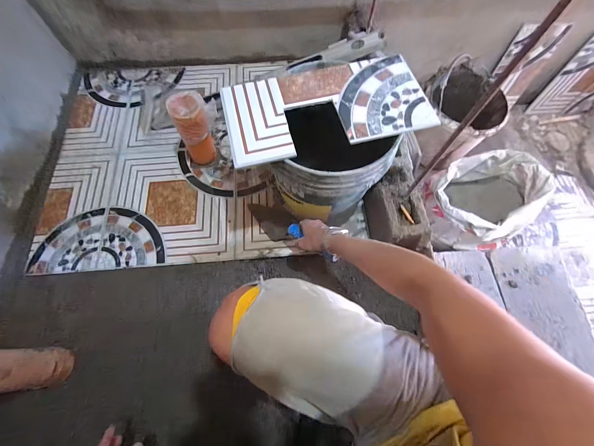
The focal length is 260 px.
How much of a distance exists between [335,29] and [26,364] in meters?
1.30

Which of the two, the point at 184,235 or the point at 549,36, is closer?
the point at 184,235

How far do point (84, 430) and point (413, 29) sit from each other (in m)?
1.63

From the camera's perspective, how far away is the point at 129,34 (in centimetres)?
92.5

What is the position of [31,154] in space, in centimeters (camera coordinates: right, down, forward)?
(-88.0, -22.8, 85.4)

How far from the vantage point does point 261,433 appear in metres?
0.58

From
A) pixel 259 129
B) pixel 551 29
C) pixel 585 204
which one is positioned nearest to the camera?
pixel 259 129

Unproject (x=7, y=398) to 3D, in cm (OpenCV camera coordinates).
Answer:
(-64.8, 39.2, 57.6)

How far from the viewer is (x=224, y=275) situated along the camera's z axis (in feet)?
2.43

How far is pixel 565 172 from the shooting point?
113.5 cm

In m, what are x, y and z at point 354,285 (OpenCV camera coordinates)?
(0.171, 0.186, 0.762)

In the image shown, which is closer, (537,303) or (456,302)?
(456,302)

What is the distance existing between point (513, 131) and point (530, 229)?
0.49 metres

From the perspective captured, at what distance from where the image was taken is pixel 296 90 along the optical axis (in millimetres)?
528

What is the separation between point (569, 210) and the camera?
1097mm

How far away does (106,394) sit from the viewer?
0.78 meters

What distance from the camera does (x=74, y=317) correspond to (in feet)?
2.68

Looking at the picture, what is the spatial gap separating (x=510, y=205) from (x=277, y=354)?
0.89 m

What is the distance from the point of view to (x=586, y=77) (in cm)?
110.1

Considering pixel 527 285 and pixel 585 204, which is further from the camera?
pixel 585 204

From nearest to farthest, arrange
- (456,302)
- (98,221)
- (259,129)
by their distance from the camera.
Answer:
(456,302), (259,129), (98,221)

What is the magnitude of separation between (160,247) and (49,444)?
545mm

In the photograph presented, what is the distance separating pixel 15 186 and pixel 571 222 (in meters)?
2.05
